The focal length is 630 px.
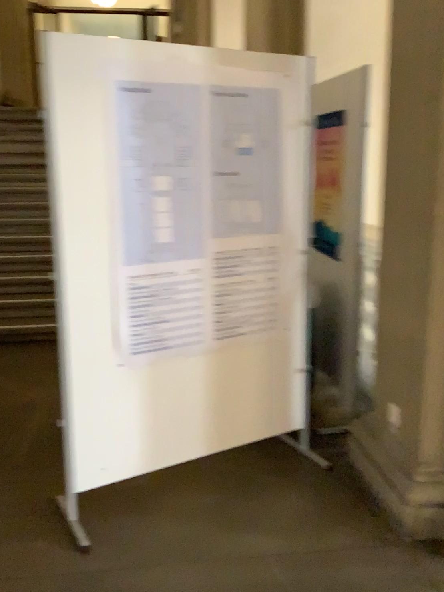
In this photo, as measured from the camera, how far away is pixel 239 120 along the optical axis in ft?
8.91

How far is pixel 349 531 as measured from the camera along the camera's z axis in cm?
260

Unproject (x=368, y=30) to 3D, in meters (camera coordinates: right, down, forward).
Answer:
(1.05, -1.91, 4.52)

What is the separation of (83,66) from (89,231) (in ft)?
2.01

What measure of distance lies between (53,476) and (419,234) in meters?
1.99

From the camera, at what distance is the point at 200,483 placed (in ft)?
9.70

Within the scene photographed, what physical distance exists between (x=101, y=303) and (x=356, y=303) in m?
1.63

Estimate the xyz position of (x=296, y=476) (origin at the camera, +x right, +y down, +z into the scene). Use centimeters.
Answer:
(35, 86, 303)

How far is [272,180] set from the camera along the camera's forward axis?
9.37 feet

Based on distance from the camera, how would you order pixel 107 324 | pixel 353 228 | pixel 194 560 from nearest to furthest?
1. pixel 194 560
2. pixel 107 324
3. pixel 353 228

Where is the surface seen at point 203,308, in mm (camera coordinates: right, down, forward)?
(-83, 58, 2796)

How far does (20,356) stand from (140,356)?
8.55ft

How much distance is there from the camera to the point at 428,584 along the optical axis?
89.1 inches

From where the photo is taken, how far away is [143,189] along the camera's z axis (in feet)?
8.37

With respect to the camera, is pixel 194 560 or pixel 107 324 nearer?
pixel 194 560

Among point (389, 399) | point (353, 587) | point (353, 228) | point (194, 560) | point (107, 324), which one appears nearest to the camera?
point (353, 587)

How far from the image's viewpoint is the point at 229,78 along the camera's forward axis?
267cm

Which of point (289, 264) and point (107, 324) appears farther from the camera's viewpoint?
point (289, 264)

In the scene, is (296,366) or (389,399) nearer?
(389,399)

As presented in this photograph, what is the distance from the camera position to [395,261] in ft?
9.10

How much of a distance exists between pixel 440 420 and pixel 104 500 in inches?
57.7

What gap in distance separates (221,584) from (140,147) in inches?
65.5

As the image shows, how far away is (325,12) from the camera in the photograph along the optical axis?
181 inches
